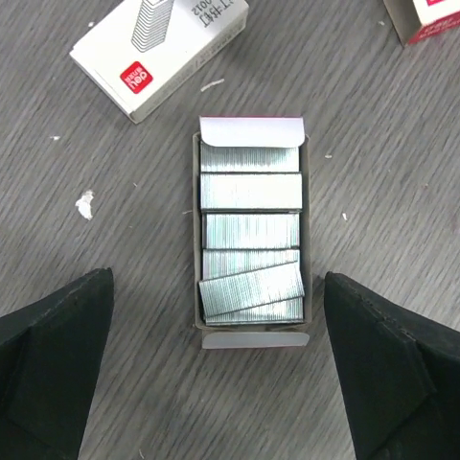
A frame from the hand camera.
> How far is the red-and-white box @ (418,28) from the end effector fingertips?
11.6cm
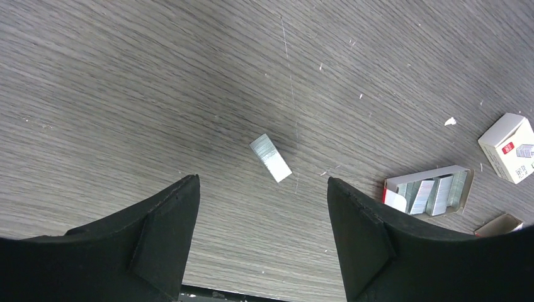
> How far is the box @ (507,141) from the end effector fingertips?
18.9cm
